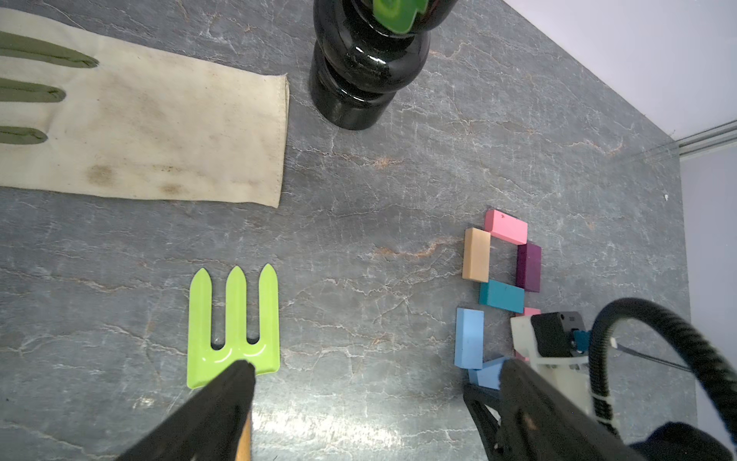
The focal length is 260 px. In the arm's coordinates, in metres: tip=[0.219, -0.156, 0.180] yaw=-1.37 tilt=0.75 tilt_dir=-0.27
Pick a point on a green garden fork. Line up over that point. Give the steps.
Green garden fork: pixel (233, 327)
Where the gripper would land: (302, 316)
Gap right in the image ≈ -0.057 m
Gap up in the image ≈ -0.005 m
Image right, in the arm's axes = (cos(yaw), sin(yaw)) = (cos(-1.37), sin(-1.37)) = (0.199, -0.980)
Image up, in the arm's axes = (-sin(yaw), cos(yaw)) = (0.980, 0.199)
Move = gap right * image right + gap up * image up = -0.057 * (0.199, -0.980) + (-0.005) * (0.980, 0.199) = (-0.016, 0.055) m
New position = tip + move = (0.219, -0.156) + (-0.016, 0.055) = (0.203, -0.101) m
Length of the move = sqrt((-0.016)^2 + 0.055^2) = 0.057 m
Lined up already (within 0.02 m)? 0.057 >= 0.02, so no
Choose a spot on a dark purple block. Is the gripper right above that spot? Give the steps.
Dark purple block: pixel (529, 267)
Where the gripper would land: (302, 316)
Gap right in the image ≈ 0.292 m
Gap up in the image ≈ 0.046 m
Image right, in the arm's axes = (cos(yaw), sin(yaw)) = (cos(-1.37), sin(-1.37)) = (0.199, -0.980)
Image up, in the arm's axes = (-sin(yaw), cos(yaw)) = (0.980, 0.199)
Move = gap right * image right + gap up * image up = 0.292 * (0.199, -0.980) + 0.046 * (0.980, 0.199) = (0.103, -0.277) m
New position = tip + move = (0.219, -0.156) + (0.103, -0.277) = (0.322, -0.433) m
Length of the move = sqrt(0.103^2 + (-0.277)^2) = 0.296 m
Lined up (within 0.02 m)? 0.296 >= 0.02, so no
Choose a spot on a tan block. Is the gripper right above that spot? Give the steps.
Tan block: pixel (476, 254)
Where the gripper would land: (302, 316)
Gap right in the image ≈ 0.204 m
Gap up in the image ≈ 0.060 m
Image right, in the arm's axes = (cos(yaw), sin(yaw)) = (cos(-1.37), sin(-1.37)) = (0.199, -0.980)
Image up, in the arm's axes = (-sin(yaw), cos(yaw)) = (0.980, 0.199)
Move = gap right * image right + gap up * image up = 0.204 * (0.199, -0.980) + 0.060 * (0.980, 0.199) = (0.099, -0.188) m
New position = tip + move = (0.219, -0.156) + (0.099, -0.188) = (0.318, -0.344) m
Length of the move = sqrt(0.099^2 + (-0.188)^2) = 0.212 m
Lined up (within 0.02 m)? 0.212 >= 0.02, so no
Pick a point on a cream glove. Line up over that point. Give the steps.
Cream glove: pixel (139, 128)
Where the gripper would land: (302, 316)
Gap right in the image ≈ -0.140 m
Gap up in the image ≈ 0.149 m
Image right, in the arm's axes = (cos(yaw), sin(yaw)) = (cos(-1.37), sin(-1.37)) = (0.199, -0.980)
Image up, in the arm's axes = (-sin(yaw), cos(yaw)) = (0.980, 0.199)
Move = gap right * image right + gap up * image up = -0.140 * (0.199, -0.980) + 0.149 * (0.980, 0.199) = (0.118, 0.167) m
New position = tip + move = (0.219, -0.156) + (0.118, 0.167) = (0.337, 0.011) m
Length of the move = sqrt(0.118^2 + 0.167^2) = 0.204 m
Lined up already (within 0.02 m)? 0.204 >= 0.02, so no
